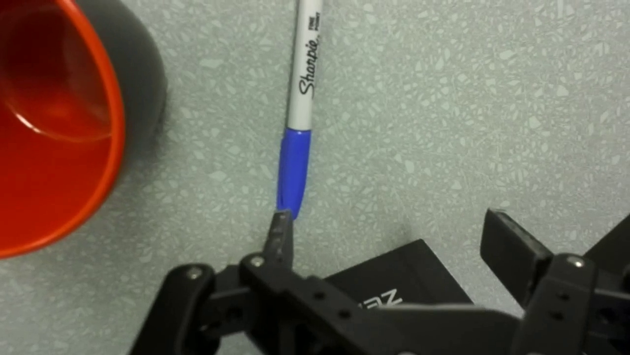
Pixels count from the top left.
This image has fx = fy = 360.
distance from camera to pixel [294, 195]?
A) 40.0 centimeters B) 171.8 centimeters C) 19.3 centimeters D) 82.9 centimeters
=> C
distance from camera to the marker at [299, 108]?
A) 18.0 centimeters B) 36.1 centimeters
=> A
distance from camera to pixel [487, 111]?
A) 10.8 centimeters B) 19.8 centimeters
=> B
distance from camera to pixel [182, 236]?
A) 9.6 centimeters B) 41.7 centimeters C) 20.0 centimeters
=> C
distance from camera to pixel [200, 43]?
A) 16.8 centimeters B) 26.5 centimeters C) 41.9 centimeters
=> A
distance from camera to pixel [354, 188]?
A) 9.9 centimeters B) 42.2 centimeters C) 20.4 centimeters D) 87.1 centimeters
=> C
